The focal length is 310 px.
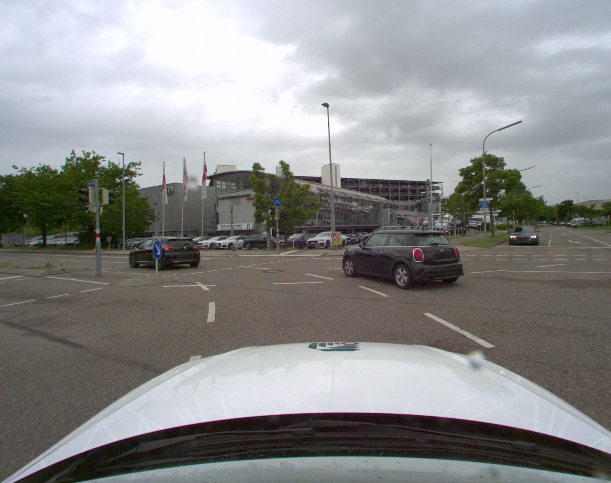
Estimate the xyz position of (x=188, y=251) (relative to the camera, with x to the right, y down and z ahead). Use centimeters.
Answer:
(-473, 36, 1310)

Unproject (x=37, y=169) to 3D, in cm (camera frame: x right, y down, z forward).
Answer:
(-3210, -871, 3965)

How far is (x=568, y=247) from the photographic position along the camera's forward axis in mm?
18115

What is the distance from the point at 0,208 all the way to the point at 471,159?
58.8 m

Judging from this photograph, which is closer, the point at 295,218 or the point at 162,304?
the point at 162,304

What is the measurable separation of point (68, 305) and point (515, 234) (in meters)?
25.0

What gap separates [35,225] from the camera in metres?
47.6

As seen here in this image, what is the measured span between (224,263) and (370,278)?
353 inches

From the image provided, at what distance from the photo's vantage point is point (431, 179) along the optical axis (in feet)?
86.8

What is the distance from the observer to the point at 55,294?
356 inches

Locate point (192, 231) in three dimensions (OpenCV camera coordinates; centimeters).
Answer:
(-2268, -204, 6503)

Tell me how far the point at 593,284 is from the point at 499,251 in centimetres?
1113

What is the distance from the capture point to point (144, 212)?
120 ft

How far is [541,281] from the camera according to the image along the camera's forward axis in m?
7.42

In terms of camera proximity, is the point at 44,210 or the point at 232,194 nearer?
the point at 44,210

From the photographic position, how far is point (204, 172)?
93.3 feet

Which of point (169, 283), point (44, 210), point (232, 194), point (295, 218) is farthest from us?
point (232, 194)

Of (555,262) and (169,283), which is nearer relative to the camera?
(169,283)

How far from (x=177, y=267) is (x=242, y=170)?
128ft

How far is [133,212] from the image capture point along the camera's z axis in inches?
1397

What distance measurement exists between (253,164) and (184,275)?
13.9m

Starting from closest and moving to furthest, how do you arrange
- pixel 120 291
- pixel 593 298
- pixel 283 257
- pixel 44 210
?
1. pixel 593 298
2. pixel 120 291
3. pixel 283 257
4. pixel 44 210

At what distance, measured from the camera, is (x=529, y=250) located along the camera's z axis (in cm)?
1721
